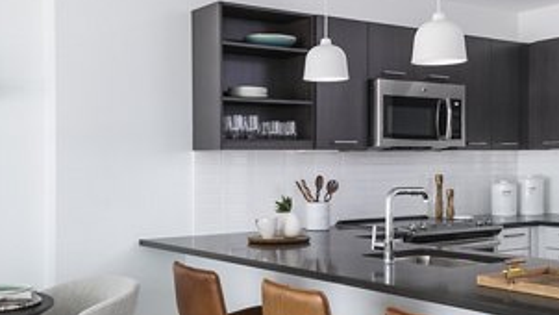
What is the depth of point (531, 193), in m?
5.941
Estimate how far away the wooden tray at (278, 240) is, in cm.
380.2
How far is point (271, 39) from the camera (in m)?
4.328
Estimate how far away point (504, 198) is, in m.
5.764
